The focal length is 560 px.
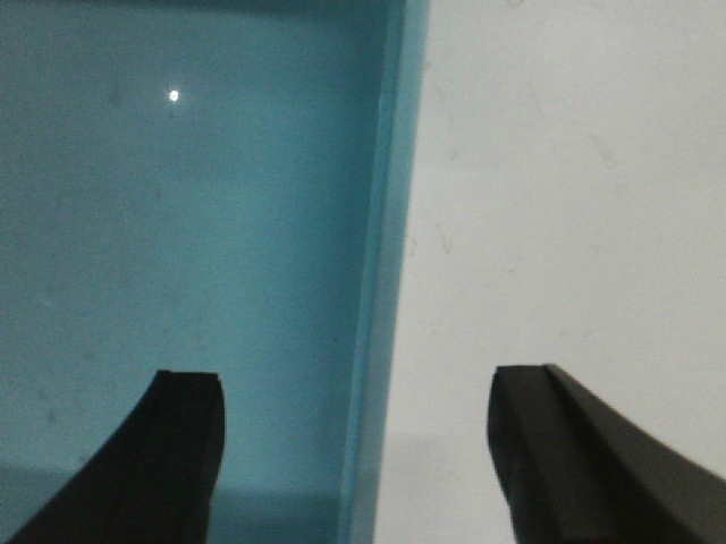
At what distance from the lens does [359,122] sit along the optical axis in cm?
18.4

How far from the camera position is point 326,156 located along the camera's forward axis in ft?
0.599

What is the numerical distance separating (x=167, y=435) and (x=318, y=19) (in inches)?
5.59

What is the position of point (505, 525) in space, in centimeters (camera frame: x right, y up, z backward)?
(4.7, -9.0, -18.6)

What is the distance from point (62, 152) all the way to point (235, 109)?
0.184 ft

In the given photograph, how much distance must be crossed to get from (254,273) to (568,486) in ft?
0.400

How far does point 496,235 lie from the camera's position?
18.8 centimetres

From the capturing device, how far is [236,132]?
18.2 centimetres

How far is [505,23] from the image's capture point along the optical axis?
7.49 inches

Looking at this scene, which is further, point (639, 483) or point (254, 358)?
point (254, 358)

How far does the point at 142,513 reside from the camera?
75 millimetres

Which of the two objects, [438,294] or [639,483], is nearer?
[639,483]

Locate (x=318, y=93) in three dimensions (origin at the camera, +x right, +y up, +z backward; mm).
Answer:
(-14, 52, -183)

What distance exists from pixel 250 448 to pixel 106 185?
0.314ft

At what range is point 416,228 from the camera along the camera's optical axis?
188mm

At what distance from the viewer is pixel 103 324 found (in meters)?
0.180

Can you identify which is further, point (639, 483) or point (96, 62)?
point (96, 62)

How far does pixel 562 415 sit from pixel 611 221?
0.377 ft

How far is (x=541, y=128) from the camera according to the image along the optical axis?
0.189 metres

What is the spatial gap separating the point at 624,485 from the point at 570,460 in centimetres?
1.1

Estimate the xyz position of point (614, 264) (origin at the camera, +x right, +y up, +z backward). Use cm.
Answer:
(8.5, -0.4, -18.9)
